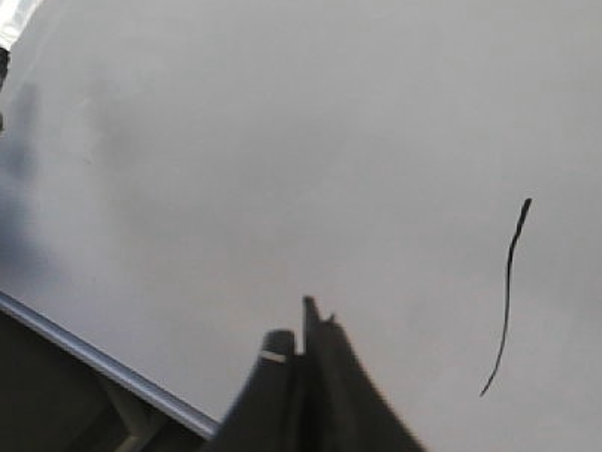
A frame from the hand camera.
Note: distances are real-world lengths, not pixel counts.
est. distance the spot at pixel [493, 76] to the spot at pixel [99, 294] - 38cm
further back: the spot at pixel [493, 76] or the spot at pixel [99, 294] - The spot at pixel [99, 294]
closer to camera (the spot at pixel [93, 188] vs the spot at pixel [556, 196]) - The spot at pixel [556, 196]
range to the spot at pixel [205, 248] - 53cm
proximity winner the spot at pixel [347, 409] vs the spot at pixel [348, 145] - The spot at pixel [347, 409]
